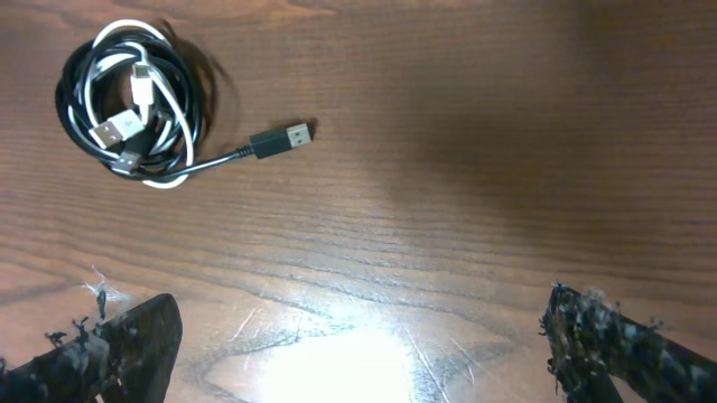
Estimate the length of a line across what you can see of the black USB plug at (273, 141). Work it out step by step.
Physical span ≈ 3.6 cm
Opposite edges: (250, 148), (311, 131)
Apparent span = sqrt((311 - 250)^2 + (148 - 131)^2) = 63 px
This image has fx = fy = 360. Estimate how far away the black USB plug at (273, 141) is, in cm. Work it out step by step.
Depth = focal length * physical span / apparent span = 360 * 3.6 / 63 = 20.6 cm
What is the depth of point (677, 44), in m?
0.176
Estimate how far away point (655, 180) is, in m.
0.174
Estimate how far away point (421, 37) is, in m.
0.204
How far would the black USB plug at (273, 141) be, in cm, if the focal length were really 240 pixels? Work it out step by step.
Depth = focal length * physical span / apparent span = 240 * 3.6 / 63 = 13.7 cm
